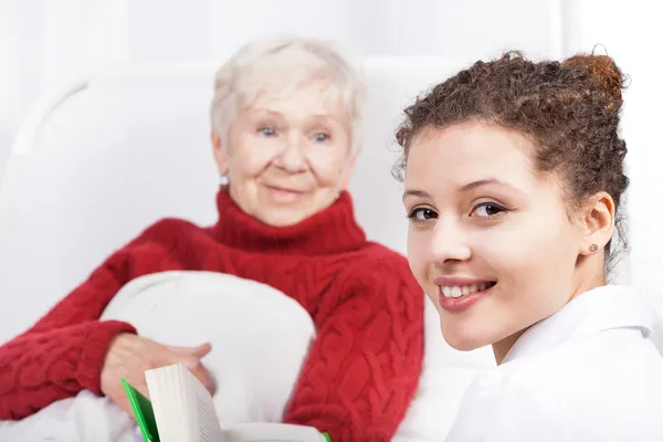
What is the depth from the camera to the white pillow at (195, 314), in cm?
182.7
